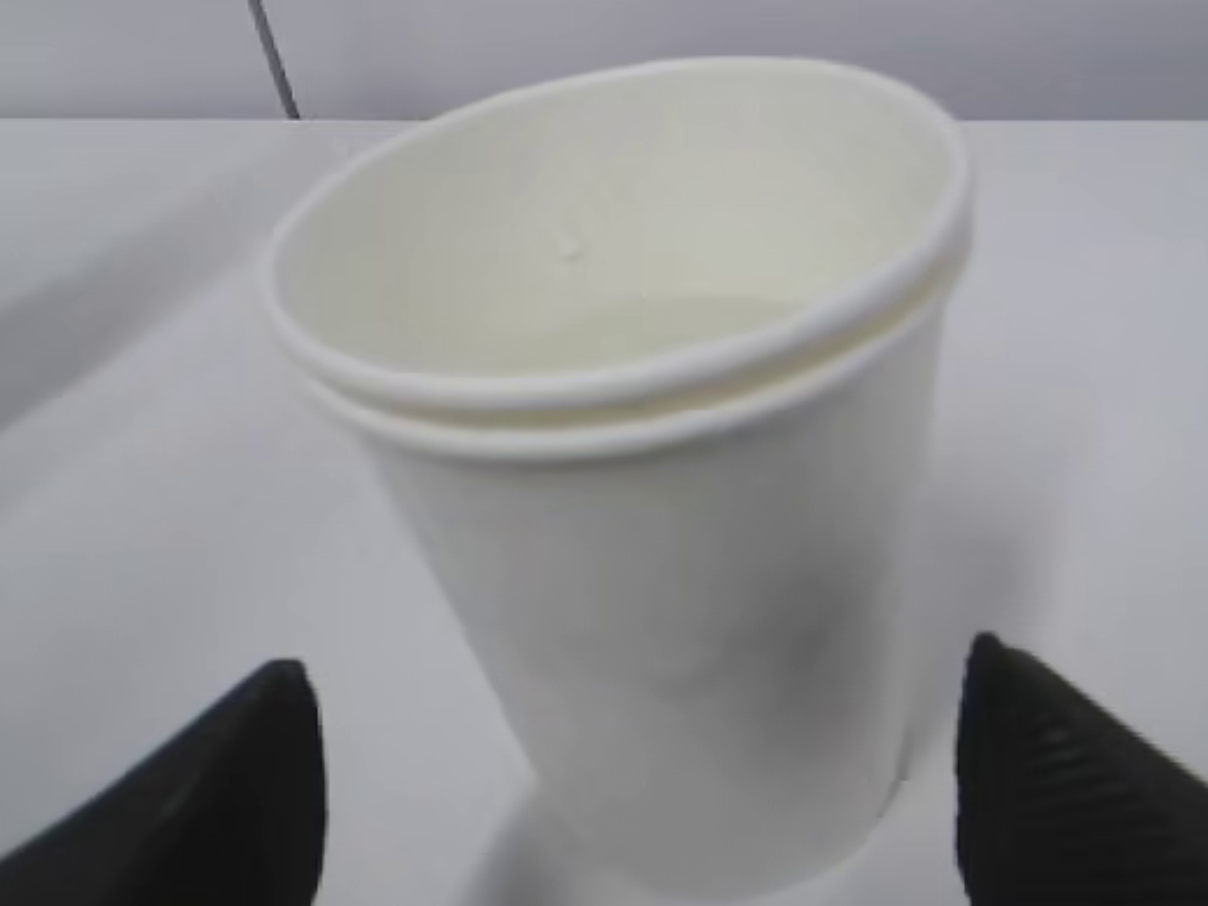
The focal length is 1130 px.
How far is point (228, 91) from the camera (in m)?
0.496
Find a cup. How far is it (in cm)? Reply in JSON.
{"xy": [645, 548], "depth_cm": 10.8}
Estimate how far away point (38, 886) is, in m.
0.079
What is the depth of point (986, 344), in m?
0.255
